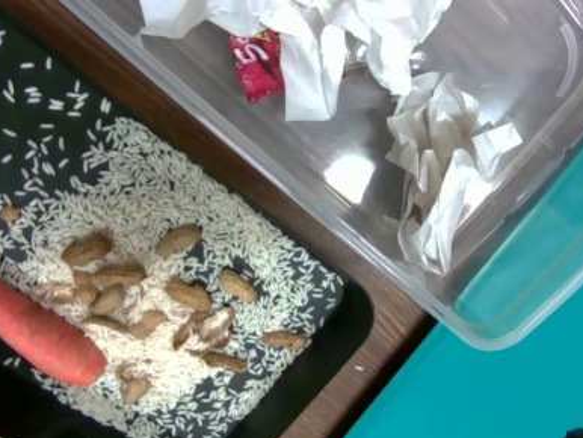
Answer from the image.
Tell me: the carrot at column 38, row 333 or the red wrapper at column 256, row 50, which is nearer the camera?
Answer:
red wrapper
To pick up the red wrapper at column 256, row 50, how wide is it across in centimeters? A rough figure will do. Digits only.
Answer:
2
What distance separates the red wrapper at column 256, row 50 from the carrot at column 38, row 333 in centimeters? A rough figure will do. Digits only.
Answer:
19
